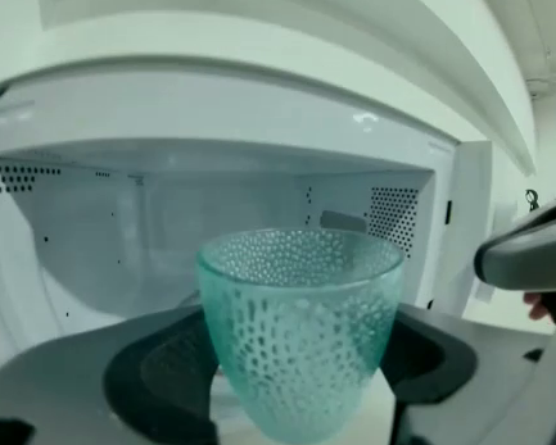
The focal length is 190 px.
Please tell me the depth of point 468,210 as seen from the camera. Roughly 0.126 meters
Along the viewing direction, how far away is point 165,190? Roughly 0.304 meters
What's the z-distance of point 216,139 from the camera? Roughly 0.076 meters
Which is the more faraway one, point 423,77 or point 347,63? Point 423,77
What is the true 3D distance from point 288,87 to point 468,210? Roughly 0.181 meters
Work out how far point 347,63 is from point 216,139. Roughly 0.514 meters
Please determine whether point 288,87 is closer to the camera than point 474,186. Reply YES or NO. YES
